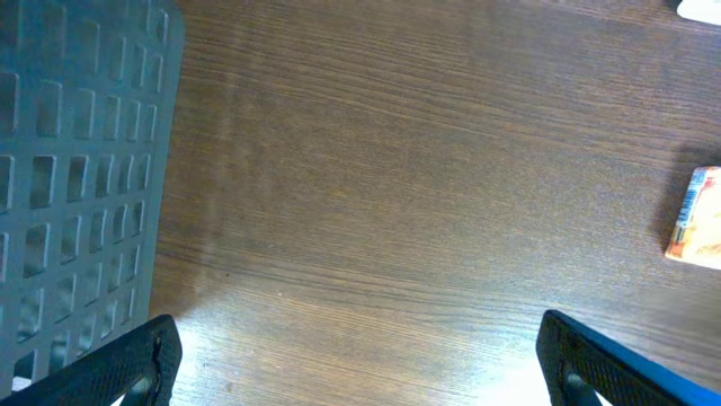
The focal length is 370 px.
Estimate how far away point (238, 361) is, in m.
0.344
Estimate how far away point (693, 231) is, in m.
0.280
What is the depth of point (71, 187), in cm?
21.1
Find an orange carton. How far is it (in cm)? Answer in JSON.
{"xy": [701, 214], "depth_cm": 27.6}
